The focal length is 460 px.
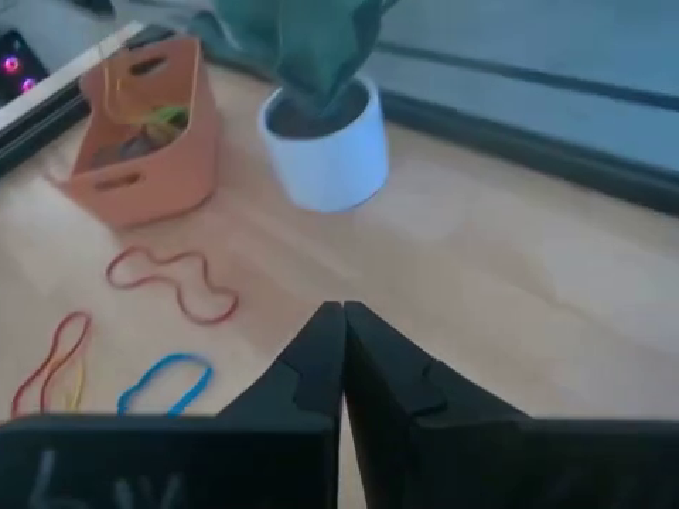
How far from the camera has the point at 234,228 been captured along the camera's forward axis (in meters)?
0.398

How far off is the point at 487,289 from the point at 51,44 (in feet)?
10.508

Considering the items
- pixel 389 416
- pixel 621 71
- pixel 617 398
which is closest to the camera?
pixel 389 416

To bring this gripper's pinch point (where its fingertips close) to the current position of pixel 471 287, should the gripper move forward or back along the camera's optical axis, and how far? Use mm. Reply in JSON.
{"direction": "forward", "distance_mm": 209}

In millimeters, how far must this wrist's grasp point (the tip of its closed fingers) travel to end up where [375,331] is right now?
23

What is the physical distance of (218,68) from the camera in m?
0.584

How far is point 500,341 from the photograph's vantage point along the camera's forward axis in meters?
0.292

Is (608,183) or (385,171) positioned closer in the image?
(608,183)

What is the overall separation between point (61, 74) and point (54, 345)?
1.715 feet

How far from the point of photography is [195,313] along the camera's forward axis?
0.350 meters

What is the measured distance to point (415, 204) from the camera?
37.4 cm

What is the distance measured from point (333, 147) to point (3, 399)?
32.0cm

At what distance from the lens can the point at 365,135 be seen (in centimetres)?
34.5

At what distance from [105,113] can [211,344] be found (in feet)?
1.074

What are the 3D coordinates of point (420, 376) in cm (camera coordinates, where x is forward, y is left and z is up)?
(7.1, -1.2, -1.9)

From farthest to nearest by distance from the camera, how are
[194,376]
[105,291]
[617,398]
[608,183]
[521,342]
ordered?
[105,291], [608,183], [194,376], [521,342], [617,398]

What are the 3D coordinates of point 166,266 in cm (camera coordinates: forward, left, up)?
(38.6, 15.1, -1.0)

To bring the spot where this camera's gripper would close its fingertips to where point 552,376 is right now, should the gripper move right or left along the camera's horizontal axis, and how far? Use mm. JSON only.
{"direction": "right", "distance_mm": 120}

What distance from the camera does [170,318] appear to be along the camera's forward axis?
0.351m

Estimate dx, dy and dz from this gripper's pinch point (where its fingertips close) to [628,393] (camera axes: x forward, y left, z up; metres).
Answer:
(0.151, -0.154, -0.057)

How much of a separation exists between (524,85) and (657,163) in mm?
136

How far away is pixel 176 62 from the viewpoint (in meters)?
0.492

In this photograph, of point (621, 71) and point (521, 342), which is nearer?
point (521, 342)

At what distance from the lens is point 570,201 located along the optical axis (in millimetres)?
346

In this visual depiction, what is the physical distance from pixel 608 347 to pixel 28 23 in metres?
3.484

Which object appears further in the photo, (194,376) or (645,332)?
(194,376)

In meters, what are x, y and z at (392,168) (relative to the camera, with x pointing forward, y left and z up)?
(0.404, -0.045, 0.074)
